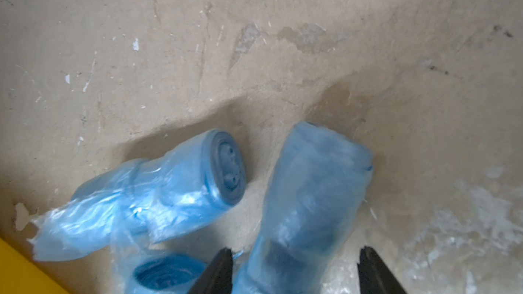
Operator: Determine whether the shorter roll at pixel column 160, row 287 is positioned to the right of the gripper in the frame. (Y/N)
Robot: N.
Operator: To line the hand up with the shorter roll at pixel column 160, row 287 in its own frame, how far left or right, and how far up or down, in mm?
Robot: 67 to the left, 36 down
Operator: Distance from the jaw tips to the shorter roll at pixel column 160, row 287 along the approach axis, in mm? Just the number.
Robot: 12
